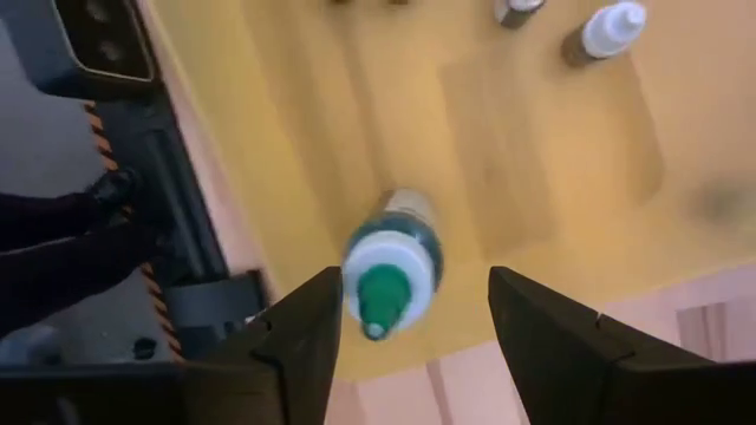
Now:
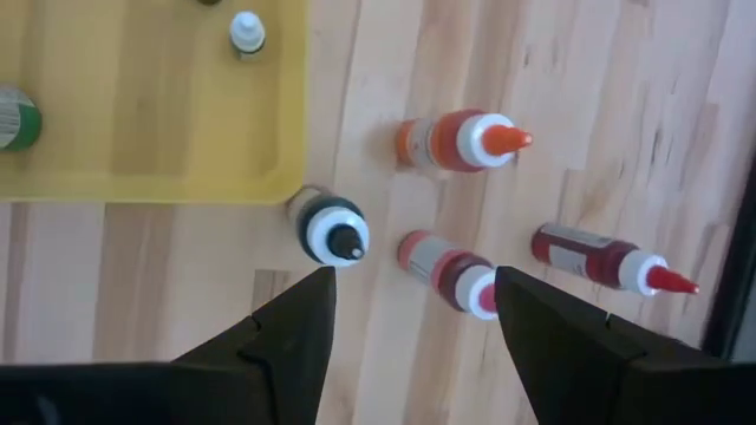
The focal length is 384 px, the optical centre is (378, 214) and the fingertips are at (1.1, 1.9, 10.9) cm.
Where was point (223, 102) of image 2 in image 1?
[573, 130]
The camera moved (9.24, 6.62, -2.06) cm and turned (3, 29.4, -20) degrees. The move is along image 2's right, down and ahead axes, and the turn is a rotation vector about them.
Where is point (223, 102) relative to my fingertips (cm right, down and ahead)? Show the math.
Match in image 1: (573, 130)
Lens distortion: small
With the camera's turn undone = (573, 130) rotated by (-3, -29.4, 20) degrees = (375, 190)
Parallax in x = 375 - 223 = 152 px
Pixels from centre = 375 - 378 = -3 px
Depth = (focal length * move right - pixels from centre * move ahead) / parallax = (384 * 9.24 - (-3) * (-2.06)) / 152 = (3548.16 - 6.18) / 152 = 3541.98 / 152 = 23.3 cm
Right of the camera = (x - centre x) * depth / focal length = (223 - 378) * 23.3 / 384 = -9.4 cm
Down from the camera = (y - centre y) * depth / focal length = (102 - 214) * 23.3 / 384 = -6.8 cm
From the fingertips = (right, down, depth) - fingertips = (-9.4, -6.8, 23.3) - (1.1, 1.9, 10.9) = (-10.5, -8.7, 12.4) cm
Would the fingertips close on that exact spot? no
